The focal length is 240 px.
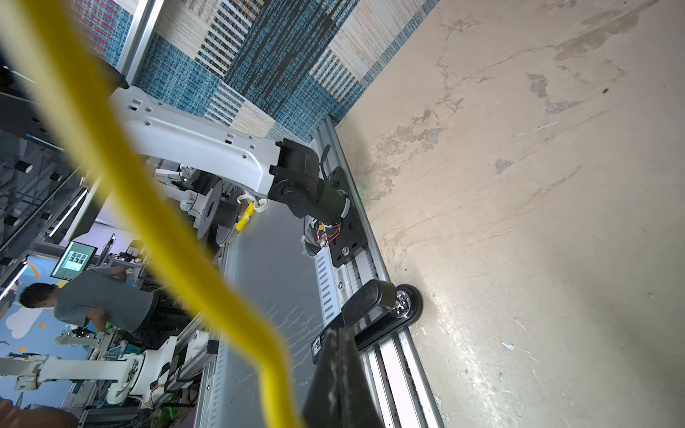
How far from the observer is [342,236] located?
405mm

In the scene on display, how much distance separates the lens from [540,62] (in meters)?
0.28

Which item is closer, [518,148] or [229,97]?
[518,148]

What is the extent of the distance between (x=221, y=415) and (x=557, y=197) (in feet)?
2.10

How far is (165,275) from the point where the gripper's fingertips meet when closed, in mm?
70

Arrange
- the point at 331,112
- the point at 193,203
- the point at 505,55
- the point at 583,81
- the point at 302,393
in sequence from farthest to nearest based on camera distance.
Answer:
the point at 193,203 → the point at 331,112 → the point at 302,393 → the point at 505,55 → the point at 583,81

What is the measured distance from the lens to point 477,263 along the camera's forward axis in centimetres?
24.4

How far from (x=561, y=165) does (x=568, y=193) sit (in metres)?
0.03

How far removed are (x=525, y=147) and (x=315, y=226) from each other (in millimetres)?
343

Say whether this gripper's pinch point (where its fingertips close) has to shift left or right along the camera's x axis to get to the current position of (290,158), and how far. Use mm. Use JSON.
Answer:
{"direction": "left", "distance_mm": 68}

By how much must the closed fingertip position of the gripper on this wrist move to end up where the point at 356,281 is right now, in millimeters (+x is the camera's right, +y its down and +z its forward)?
(27, 47, 264)

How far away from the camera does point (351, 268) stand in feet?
1.23

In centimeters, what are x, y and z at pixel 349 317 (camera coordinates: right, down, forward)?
(1.1, 11.0, 26.5)

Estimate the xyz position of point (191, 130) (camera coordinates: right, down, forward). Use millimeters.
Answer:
(-183, -94, 299)

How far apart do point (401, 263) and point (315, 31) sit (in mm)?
504

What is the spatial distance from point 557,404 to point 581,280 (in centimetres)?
8.6

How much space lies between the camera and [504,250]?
0.23m

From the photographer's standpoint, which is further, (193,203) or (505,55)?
(193,203)

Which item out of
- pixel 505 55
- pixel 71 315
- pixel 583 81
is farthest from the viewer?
pixel 71 315

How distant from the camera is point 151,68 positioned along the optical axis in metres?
0.52

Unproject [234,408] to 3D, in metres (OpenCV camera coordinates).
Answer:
(-0.196, 0.348, 0.453)

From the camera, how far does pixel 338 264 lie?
1.273 ft

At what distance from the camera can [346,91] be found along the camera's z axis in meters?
0.63

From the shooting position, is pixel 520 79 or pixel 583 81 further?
pixel 520 79

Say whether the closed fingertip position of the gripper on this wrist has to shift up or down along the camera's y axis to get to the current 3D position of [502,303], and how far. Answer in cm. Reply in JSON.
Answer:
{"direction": "down", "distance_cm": 2.8}

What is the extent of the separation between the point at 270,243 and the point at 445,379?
47.6 centimetres

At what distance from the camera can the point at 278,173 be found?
33.0 centimetres
